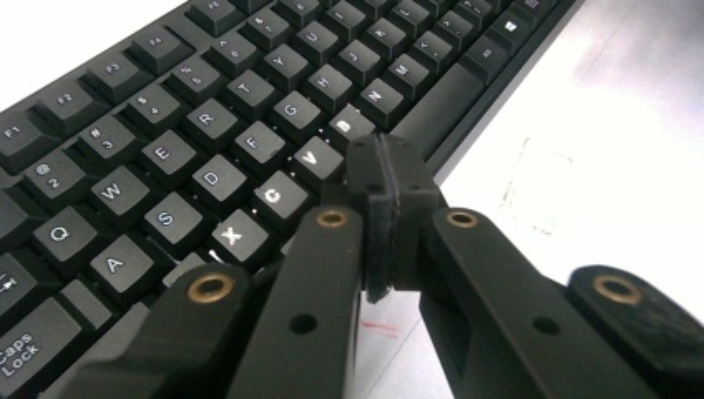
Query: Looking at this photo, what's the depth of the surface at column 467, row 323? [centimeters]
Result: Close to 6.6 cm.
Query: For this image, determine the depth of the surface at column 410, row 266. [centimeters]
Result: That's 8.9 cm.
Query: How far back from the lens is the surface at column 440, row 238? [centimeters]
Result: About 7.3 cm.
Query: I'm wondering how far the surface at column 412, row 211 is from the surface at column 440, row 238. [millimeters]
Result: 14 mm
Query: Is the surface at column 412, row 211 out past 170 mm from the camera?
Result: no
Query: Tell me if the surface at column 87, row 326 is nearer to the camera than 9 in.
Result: yes
